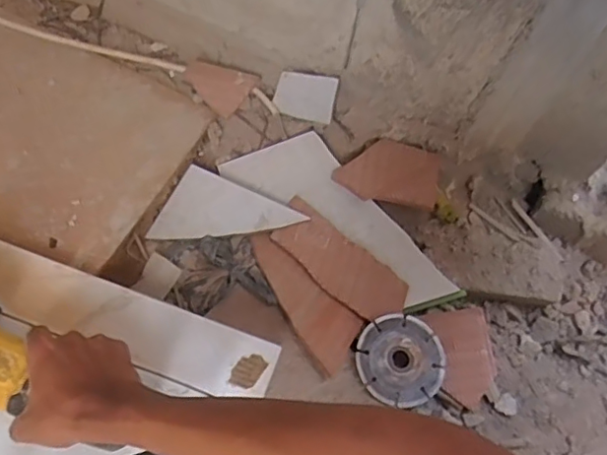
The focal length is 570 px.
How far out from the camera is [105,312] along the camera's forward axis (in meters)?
0.60

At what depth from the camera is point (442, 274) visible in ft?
2.19

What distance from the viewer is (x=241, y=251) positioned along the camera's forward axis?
2.320ft

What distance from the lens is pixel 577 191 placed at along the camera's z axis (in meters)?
0.69

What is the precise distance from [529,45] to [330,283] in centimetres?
32.6

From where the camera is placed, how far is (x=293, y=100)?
76.5cm

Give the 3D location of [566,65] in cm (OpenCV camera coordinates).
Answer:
(25.8, -16.0, 57.6)

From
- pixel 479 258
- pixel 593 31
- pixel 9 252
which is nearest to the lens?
pixel 593 31

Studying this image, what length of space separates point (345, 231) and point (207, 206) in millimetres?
175

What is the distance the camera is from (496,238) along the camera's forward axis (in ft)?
2.25

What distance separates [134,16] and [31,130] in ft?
0.73

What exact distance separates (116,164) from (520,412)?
1.824ft

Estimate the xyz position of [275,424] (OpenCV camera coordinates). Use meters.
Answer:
(-0.018, 0.123, 0.357)

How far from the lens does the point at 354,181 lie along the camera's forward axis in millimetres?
689

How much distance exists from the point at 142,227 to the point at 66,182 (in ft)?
0.35

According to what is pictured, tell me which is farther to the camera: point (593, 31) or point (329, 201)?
point (329, 201)

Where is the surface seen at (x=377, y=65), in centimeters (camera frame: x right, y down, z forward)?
(8.7, -19.1, 68.1)

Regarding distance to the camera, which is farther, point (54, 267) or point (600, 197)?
point (600, 197)

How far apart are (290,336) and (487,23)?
38.6cm

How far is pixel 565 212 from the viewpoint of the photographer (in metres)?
0.69

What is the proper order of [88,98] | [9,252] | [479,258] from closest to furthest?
[9,252] < [479,258] < [88,98]

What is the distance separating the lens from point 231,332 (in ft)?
1.95

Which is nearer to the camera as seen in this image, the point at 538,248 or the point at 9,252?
the point at 9,252
